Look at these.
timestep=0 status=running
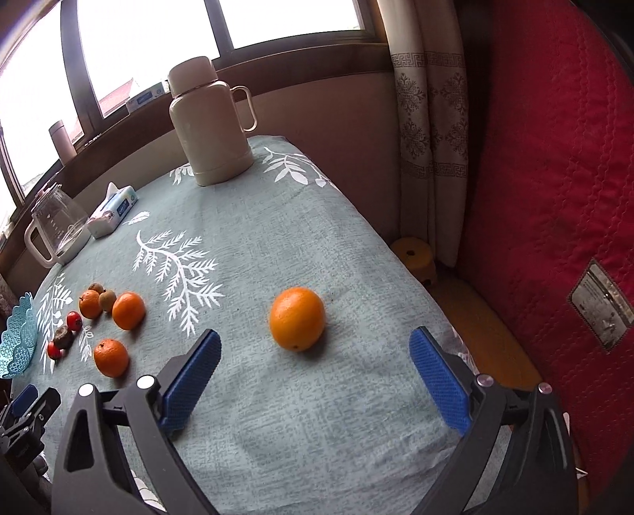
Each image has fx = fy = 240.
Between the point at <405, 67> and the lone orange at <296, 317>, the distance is 79.9 centimeters.
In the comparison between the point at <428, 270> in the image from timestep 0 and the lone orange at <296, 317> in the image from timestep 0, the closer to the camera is the lone orange at <296, 317> in the image from timestep 0.
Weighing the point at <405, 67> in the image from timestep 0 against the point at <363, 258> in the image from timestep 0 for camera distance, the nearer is the point at <363, 258> in the image from timestep 0.
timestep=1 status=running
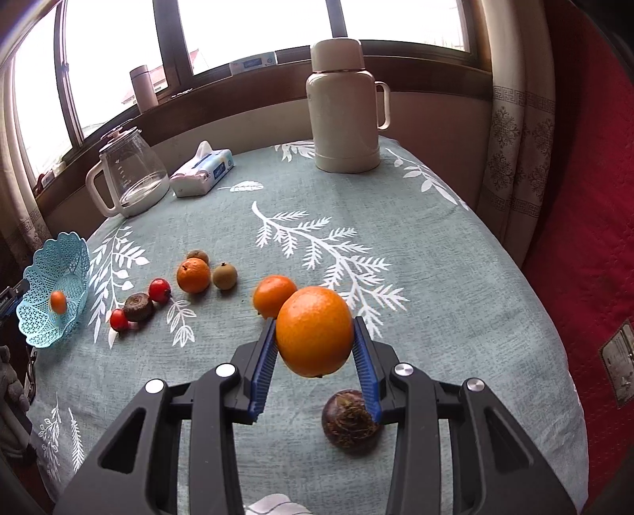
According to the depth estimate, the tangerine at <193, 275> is 23.7 centimeters from the camera.
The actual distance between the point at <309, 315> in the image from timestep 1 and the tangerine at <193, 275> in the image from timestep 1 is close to 18.7 centimeters.
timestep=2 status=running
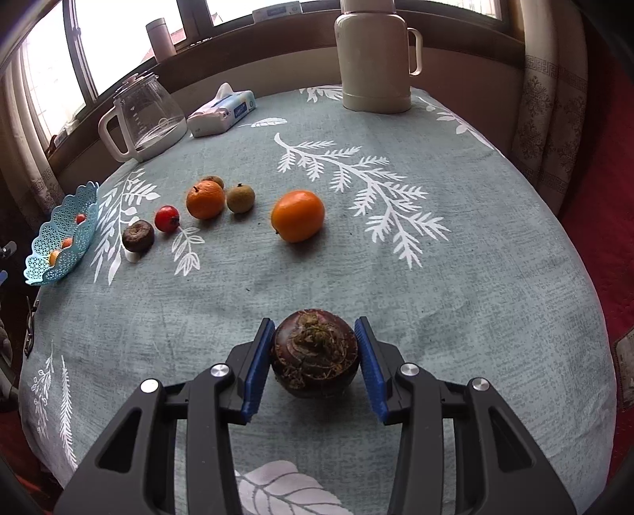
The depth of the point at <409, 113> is 32.1 centimeters.
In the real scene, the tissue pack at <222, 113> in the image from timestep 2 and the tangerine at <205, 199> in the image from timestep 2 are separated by 26.9 centimeters, point to point.
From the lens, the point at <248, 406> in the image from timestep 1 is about 6.4 centimeters away.
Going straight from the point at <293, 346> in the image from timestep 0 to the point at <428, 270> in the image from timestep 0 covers 91.1 centimeters.
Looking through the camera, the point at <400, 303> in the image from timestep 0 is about 16.5 centimeters away.
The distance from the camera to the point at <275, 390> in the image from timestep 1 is 16.8 centimeters.
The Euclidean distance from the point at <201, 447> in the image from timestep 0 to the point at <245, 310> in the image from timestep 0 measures 11.8 centimeters.
